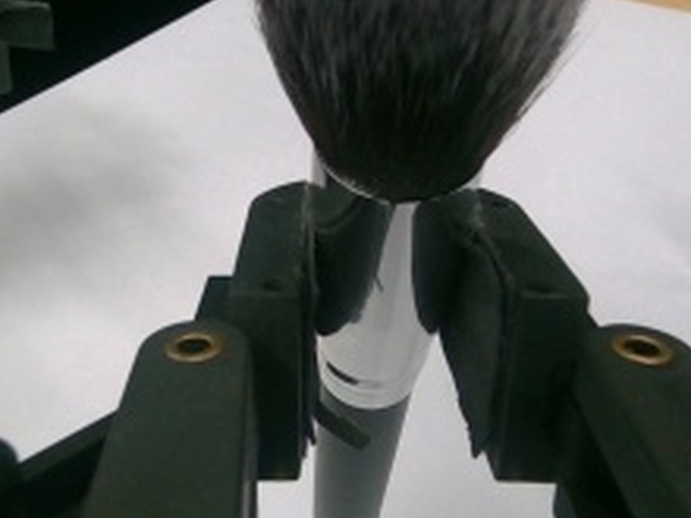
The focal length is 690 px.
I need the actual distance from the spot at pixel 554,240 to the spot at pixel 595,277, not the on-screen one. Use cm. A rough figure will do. 3
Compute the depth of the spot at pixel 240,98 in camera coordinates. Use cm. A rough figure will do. 46
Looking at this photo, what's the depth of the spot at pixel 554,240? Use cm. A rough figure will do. 31
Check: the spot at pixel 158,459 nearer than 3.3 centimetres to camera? No
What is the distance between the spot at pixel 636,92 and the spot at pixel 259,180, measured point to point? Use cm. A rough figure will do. 22
